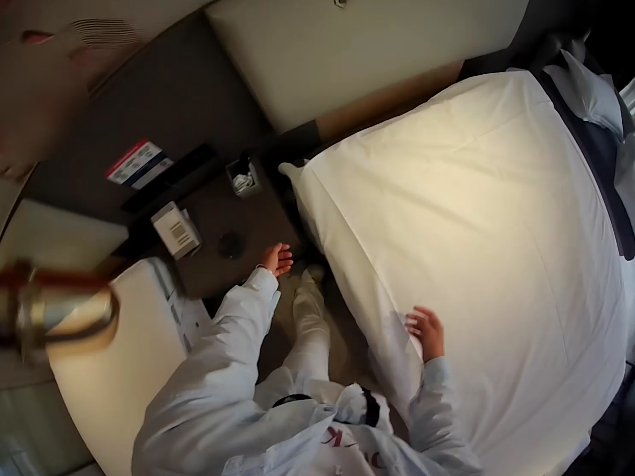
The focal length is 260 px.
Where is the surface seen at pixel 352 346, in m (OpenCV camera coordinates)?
(0.184, 0.541, 1.220)

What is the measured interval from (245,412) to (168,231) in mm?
824

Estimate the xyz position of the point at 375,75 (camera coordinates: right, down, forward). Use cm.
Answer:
(20.3, -52.6, 71.8)

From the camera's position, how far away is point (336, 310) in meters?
1.342

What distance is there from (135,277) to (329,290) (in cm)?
93.0

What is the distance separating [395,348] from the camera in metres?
0.721

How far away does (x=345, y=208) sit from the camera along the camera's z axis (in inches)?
29.88

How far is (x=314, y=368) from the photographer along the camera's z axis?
65.7 centimetres

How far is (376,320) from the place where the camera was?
740 millimetres

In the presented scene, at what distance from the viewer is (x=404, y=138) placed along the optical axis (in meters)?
0.779

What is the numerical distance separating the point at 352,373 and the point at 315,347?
583mm

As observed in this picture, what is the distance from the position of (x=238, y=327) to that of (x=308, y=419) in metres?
0.217

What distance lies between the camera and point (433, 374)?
425mm

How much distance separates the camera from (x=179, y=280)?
96.5 centimetres

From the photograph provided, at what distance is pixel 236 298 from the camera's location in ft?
1.526

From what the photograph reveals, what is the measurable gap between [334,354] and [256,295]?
38.84 inches

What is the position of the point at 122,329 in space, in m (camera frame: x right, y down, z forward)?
(-0.698, 0.339, 0.712)

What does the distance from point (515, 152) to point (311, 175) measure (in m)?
0.757
